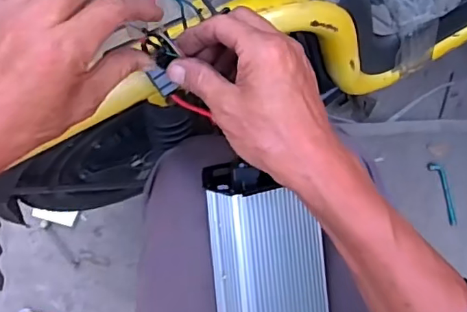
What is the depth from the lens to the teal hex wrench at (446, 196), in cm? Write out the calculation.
Opposite edges: (431, 161), (456, 224)
Real span parallel to the image plane ≈ 12.4 cm
Apparent span = √((456 - 431)² + (224 - 161)²) = 68 px
Focal length ≈ 520 px
Depth = focal length × real span / apparent span = 520 × 12.4 / 68 = 94.8 cm
